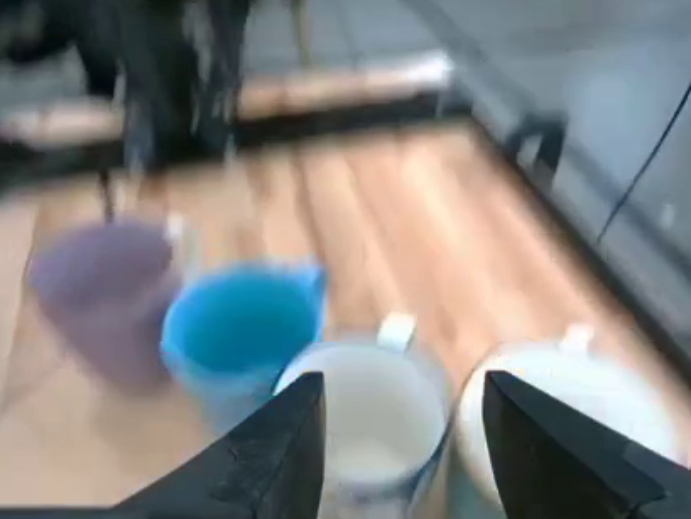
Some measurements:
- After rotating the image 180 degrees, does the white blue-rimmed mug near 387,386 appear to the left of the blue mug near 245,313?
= yes
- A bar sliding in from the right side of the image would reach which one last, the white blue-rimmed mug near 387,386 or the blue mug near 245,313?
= the blue mug
